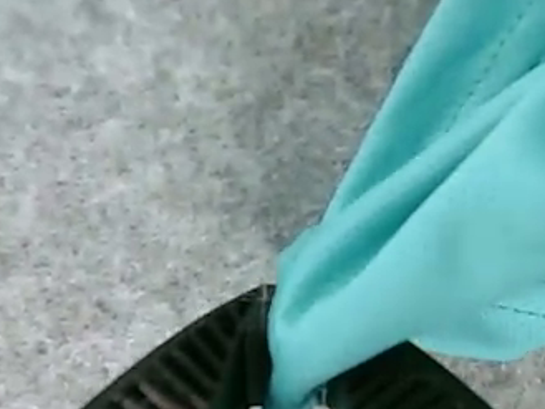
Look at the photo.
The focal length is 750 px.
The surface at (14, 129) has a depth from the camera of 0.128 m.
The surface at (386, 121) has a depth from the camera of 0.114 m.
The surface at (267, 27) has a depth from the camera of 0.115 m.
The surface at (101, 45) has a depth from the camera of 0.120 m.
The surface at (393, 270) has a depth from the camera of 0.109 m.
